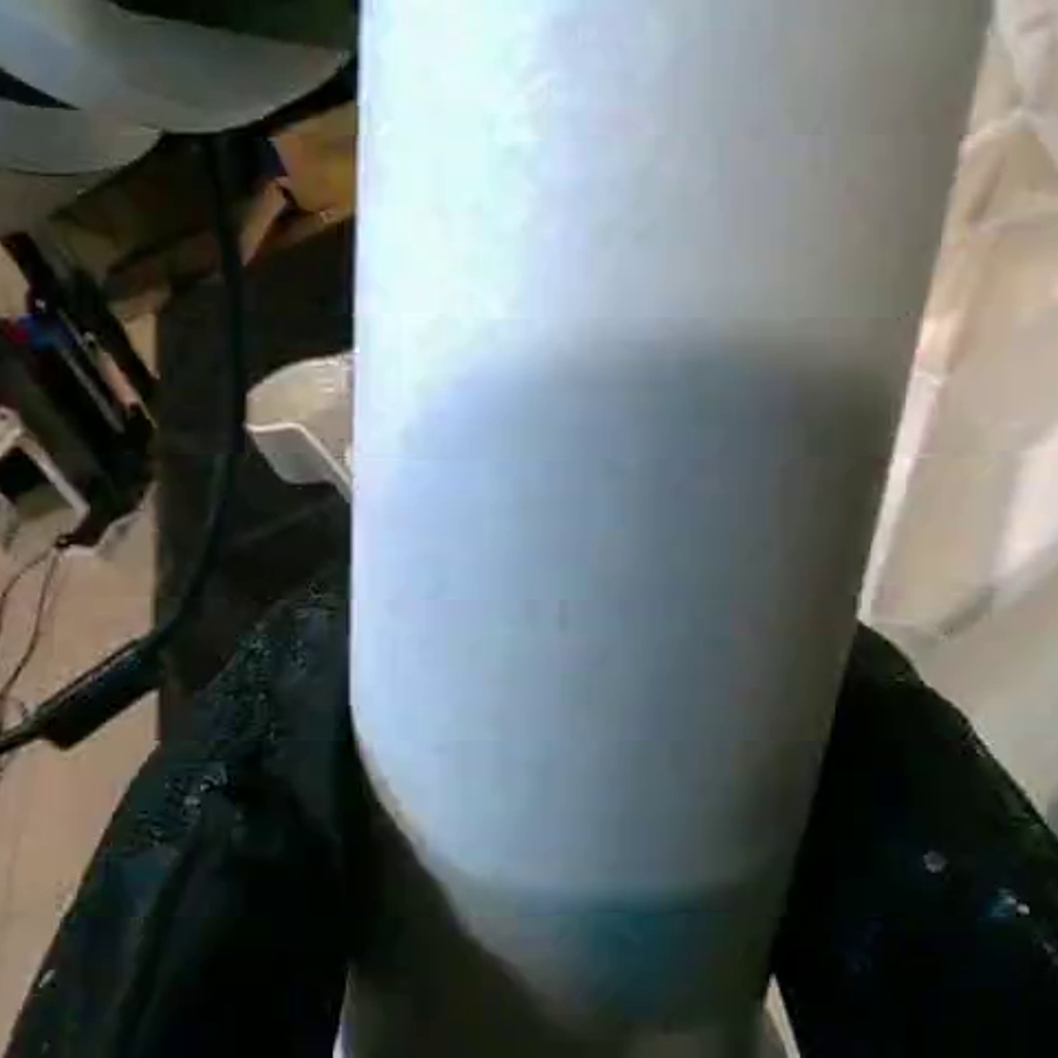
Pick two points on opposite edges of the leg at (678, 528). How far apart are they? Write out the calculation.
Physical size ≈ 3.9 cm
Edges: (354, 524), (872, 531)
Size in pixels = sqrt((872 - 354)^2 + (531 - 524)^2) = 518 px
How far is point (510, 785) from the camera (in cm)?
6.5
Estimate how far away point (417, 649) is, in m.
0.066
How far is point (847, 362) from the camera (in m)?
0.056
